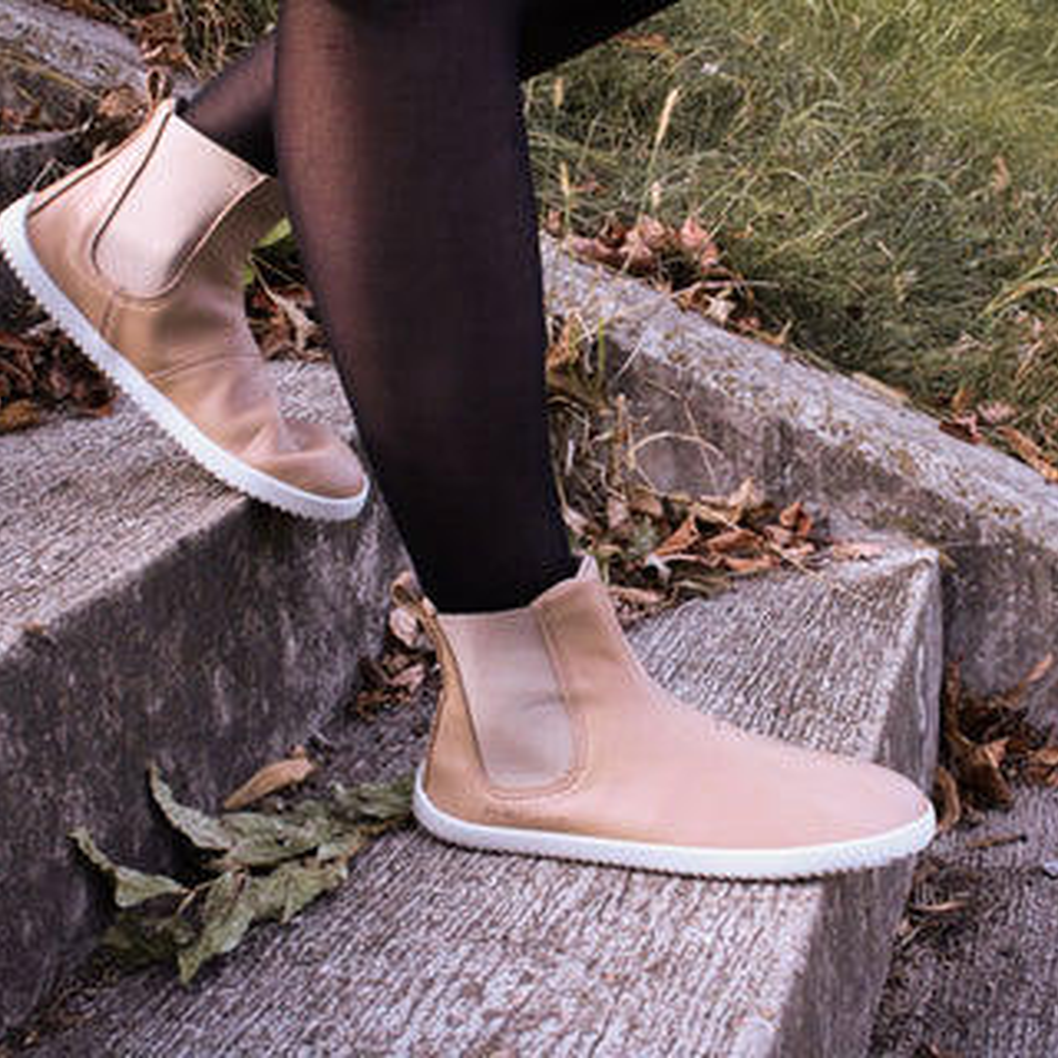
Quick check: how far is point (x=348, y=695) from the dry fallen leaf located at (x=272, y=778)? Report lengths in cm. It comes to 13.7 centimeters.
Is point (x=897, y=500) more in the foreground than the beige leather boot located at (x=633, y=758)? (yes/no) No
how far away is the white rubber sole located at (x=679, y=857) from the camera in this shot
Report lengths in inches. Roughly 42.5 inches.
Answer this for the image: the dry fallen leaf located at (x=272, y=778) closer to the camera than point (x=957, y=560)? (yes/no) Yes
